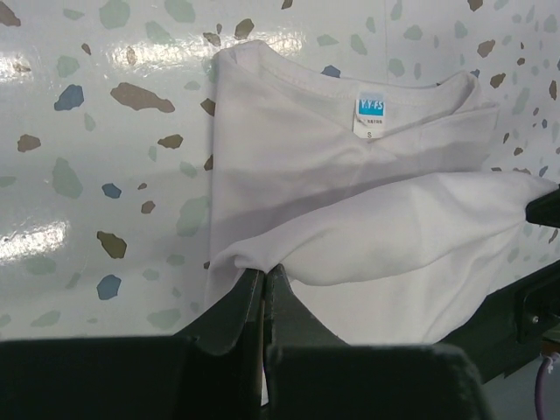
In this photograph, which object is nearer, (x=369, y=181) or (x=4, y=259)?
(x=4, y=259)

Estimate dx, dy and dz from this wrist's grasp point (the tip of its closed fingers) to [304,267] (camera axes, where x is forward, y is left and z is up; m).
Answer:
(0.028, -0.018, -0.004)

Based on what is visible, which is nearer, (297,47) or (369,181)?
(297,47)

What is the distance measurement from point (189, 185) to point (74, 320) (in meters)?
0.101

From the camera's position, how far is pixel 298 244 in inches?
6.80

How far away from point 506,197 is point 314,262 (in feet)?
0.506

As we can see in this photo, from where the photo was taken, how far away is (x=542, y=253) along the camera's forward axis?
1.259ft

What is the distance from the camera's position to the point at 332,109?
22.2 cm

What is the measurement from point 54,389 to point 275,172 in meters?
0.186

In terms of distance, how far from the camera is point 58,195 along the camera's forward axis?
0.571 feet

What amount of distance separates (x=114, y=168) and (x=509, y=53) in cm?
31.9

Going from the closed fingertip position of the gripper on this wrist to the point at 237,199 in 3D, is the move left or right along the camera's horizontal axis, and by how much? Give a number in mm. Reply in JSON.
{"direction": "left", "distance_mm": 21}

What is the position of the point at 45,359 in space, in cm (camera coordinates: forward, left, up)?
(3.2, 2.3, -1.4)

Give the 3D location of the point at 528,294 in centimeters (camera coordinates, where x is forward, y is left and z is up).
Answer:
(37.1, -26.6, -9.0)

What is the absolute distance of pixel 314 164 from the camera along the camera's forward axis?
221 millimetres

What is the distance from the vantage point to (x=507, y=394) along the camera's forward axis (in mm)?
417

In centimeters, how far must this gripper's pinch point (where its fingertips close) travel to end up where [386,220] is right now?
8.0

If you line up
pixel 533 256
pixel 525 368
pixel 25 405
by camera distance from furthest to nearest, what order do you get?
1. pixel 525 368
2. pixel 533 256
3. pixel 25 405

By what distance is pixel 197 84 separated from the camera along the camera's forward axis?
0.619 feet

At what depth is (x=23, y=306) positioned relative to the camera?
179mm

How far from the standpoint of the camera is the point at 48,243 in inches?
6.98

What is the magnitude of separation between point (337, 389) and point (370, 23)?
0.245 metres

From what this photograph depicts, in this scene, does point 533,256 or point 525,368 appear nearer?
point 533,256

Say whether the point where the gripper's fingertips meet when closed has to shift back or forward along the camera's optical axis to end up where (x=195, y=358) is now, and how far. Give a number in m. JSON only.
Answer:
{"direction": "back", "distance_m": 0.109}

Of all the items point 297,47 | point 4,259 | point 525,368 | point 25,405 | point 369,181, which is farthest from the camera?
point 525,368

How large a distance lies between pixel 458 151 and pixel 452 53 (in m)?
0.075

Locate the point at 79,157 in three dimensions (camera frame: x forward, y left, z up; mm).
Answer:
(174, 106, 28)
